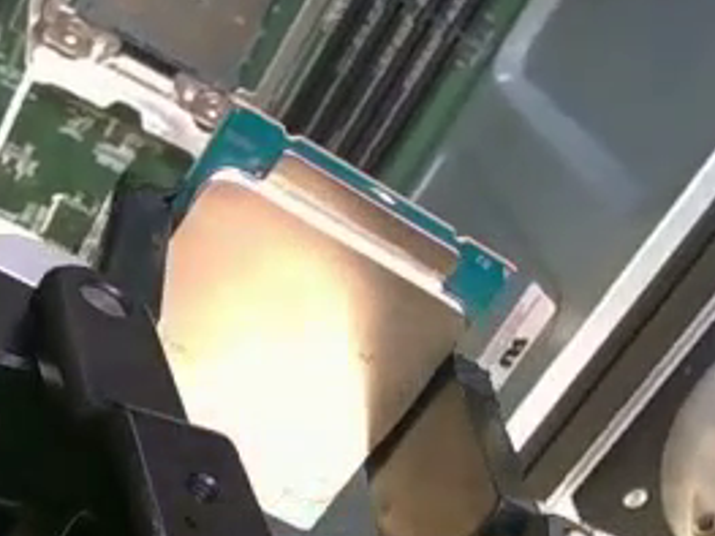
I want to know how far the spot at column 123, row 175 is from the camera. approx. 339 mm
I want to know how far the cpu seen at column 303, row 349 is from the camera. approx. 147 mm
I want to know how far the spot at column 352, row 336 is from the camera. approx. 148 mm
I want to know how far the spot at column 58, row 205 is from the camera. approx. 339 mm
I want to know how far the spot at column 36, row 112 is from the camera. approx. 326 mm
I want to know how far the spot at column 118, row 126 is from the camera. approx. 332 mm
